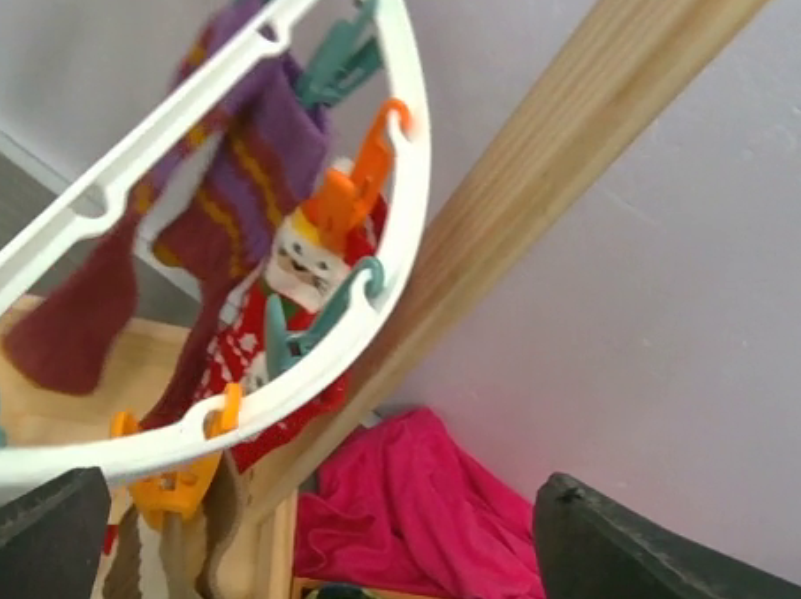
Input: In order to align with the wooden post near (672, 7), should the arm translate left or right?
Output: right
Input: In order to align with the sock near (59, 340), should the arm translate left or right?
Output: left
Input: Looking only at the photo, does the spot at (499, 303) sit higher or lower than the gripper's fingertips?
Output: higher
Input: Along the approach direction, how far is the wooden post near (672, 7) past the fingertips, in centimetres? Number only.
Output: 13.3
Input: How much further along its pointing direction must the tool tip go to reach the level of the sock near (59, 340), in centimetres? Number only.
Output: 26.3
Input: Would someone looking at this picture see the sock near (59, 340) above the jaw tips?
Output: yes
